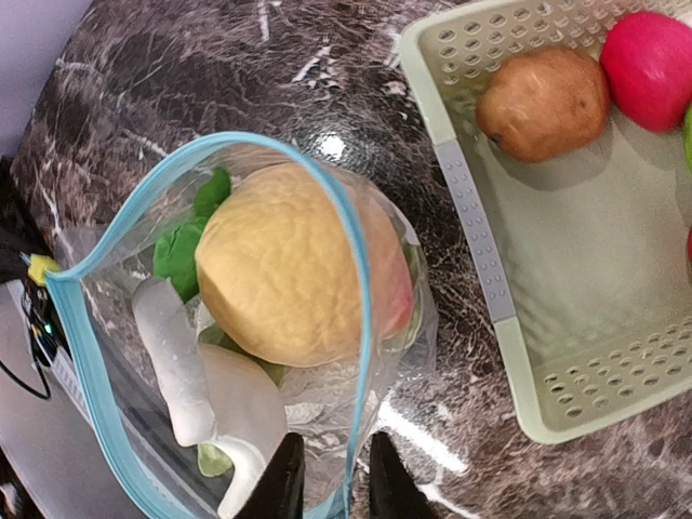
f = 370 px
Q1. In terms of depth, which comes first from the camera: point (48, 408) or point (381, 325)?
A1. point (381, 325)

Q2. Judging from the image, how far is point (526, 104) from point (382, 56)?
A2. 12.2 cm

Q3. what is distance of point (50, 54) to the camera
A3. 37.6 cm

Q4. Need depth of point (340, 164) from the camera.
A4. 25.1 cm

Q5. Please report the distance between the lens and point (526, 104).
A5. 16.3 cm

